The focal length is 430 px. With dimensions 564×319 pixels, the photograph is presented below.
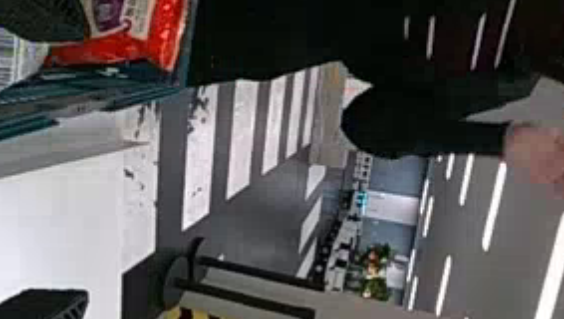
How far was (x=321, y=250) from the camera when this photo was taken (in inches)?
402.12

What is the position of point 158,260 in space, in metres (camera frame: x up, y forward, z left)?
(-0.575, 2.411, 0.705)

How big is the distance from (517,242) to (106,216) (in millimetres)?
5289

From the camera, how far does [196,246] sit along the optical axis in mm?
2910

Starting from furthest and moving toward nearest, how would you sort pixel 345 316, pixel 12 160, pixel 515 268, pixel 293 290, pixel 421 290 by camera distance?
1. pixel 421 290
2. pixel 515 268
3. pixel 293 290
4. pixel 345 316
5. pixel 12 160

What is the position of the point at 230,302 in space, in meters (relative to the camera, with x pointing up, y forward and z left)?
(-0.919, 2.751, 0.336)

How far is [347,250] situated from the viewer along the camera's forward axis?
10.561 metres

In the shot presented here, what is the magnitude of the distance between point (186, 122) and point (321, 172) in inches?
239.08

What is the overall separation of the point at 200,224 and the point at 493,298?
4.241m

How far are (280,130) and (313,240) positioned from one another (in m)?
4.709

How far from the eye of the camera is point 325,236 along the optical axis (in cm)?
1107.7

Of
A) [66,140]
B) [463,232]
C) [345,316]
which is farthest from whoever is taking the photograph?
[463,232]

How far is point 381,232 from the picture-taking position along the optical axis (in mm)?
15654

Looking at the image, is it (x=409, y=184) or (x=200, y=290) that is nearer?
(x=200, y=290)

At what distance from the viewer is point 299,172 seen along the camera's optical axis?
6.149 m

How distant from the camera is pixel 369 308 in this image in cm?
298.9

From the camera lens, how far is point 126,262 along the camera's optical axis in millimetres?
2081

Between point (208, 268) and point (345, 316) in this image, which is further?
point (208, 268)

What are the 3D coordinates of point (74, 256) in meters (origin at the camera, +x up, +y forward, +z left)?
(-0.131, 0.562, 0.280)

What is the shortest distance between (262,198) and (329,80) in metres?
3.278

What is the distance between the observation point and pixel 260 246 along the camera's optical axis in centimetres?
464.1

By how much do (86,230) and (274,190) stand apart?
4.267m

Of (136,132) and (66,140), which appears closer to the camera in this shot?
(66,140)
